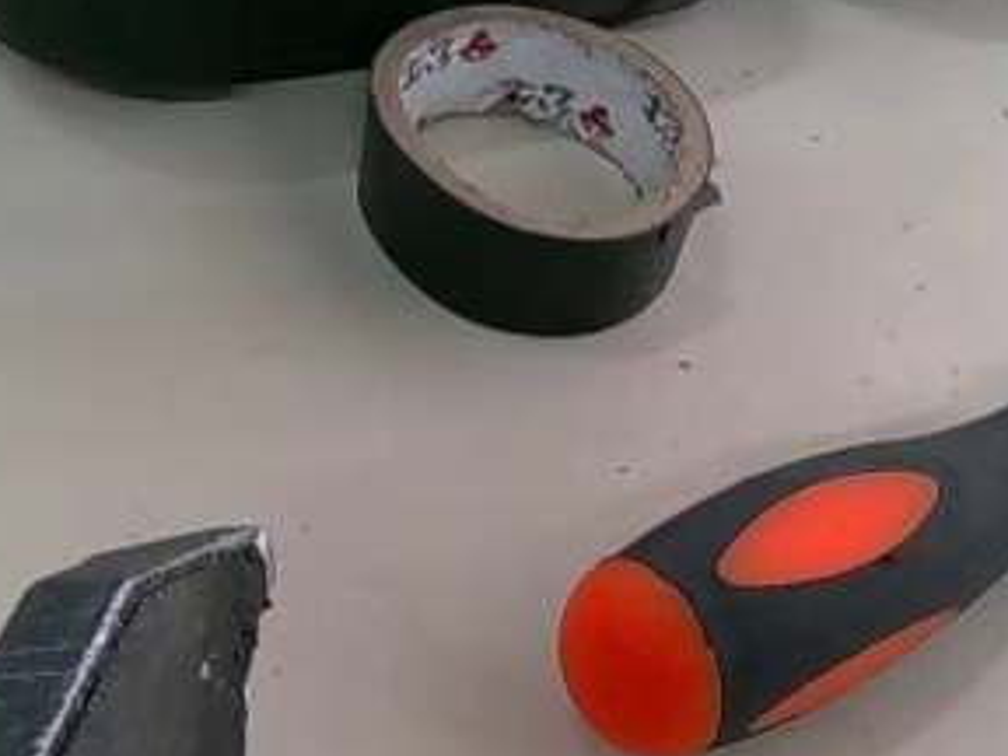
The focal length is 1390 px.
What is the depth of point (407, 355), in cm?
18.4
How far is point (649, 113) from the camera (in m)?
0.21
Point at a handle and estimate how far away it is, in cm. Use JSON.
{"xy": [852, 568], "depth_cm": 15.4}
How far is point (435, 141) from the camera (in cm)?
20.6
